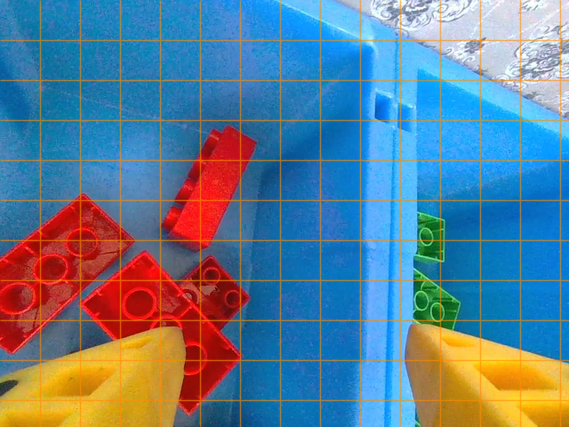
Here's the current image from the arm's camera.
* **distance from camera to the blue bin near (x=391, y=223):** 0.121 m.
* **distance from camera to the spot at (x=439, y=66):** 0.147 m.
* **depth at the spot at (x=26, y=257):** 0.146 m.
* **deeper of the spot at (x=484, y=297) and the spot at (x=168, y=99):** The spot at (x=484, y=297).
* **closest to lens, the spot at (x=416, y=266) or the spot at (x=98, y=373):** The spot at (x=98, y=373).
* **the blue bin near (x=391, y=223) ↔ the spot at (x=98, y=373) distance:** 0.095 m.
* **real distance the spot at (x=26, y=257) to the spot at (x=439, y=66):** 0.193 m.
